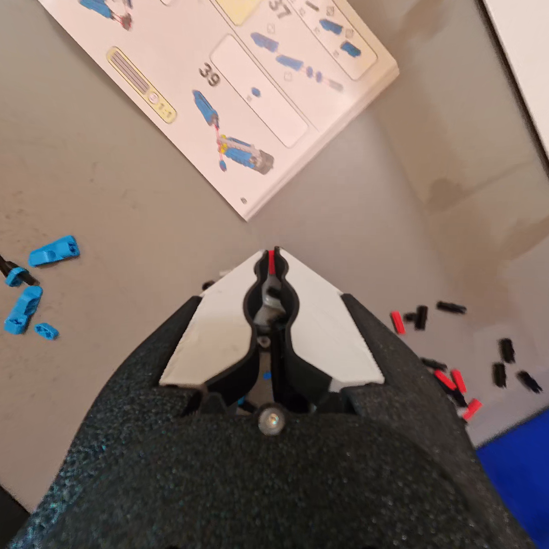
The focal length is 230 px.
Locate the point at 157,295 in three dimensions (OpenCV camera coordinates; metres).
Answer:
(-0.084, 0.015, 0.165)

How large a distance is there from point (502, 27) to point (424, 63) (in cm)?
4.1

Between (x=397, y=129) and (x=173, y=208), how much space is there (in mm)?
151

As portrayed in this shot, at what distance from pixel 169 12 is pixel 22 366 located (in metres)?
0.262

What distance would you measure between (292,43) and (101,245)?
0.177m

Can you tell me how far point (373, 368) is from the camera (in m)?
0.067

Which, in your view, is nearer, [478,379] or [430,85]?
[430,85]

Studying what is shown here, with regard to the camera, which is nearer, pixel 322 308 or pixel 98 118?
pixel 322 308

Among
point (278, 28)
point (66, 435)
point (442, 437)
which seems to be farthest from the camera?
point (66, 435)

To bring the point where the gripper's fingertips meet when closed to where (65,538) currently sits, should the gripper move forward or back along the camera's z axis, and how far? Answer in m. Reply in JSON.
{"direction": "back", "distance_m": 0.115}

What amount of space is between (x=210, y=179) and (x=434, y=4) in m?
0.162

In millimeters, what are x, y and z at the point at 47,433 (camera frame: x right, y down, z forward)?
(-183, 128, 186)

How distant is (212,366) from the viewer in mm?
68

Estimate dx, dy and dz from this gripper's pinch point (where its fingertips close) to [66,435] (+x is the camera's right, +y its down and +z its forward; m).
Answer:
(-0.166, 0.144, 0.033)

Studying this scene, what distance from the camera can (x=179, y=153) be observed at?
15.0 cm

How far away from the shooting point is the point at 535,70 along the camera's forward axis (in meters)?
0.129

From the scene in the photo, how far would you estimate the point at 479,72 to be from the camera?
0.134m

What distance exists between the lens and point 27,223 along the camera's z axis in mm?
162

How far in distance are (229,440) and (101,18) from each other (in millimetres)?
215

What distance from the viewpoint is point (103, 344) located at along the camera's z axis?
17.2 cm

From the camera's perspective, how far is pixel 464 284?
0.499 ft

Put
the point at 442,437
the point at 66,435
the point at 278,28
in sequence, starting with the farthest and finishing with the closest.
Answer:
the point at 66,435 → the point at 278,28 → the point at 442,437

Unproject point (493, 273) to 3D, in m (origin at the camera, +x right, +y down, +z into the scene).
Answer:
(0.143, -0.001, 0.150)

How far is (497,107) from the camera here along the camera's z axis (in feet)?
0.446

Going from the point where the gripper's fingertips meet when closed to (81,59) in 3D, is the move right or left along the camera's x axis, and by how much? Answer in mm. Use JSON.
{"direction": "left", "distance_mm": 121}

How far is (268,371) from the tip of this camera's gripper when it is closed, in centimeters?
8.7
